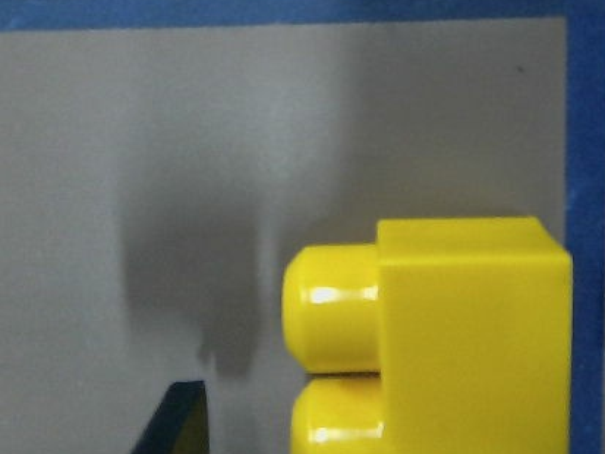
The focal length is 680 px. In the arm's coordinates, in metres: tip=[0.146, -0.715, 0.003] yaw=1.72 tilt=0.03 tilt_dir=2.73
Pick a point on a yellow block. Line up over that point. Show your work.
Yellow block: pixel (453, 306)
Going straight down, the gripper lands at: (419, 391)
Gap right in the image ≈ 0.005 m
Gap up in the image ≈ 0.028 m
Image right, in the arm's axes = (cos(yaw), sin(yaw)) = (cos(1.72), sin(1.72)) = (-0.149, 0.989)
Image up, in the arm's axes = (-sin(yaw), cos(yaw)) = (-0.989, -0.149)
Move = gap right · image right + gap up · image up = 0.005 · (-0.149, 0.989) + 0.028 · (-0.989, -0.149) = (-0.028, 0.001) m
New position = tip + move = (0.146, -0.715) + (-0.028, 0.001) = (0.118, -0.714) m
Length of the move = √((-0.028)² + 0.001²) = 0.028 m
Lined up before moving (within 0.02 m)? 0.028 ≥ 0.02, so no
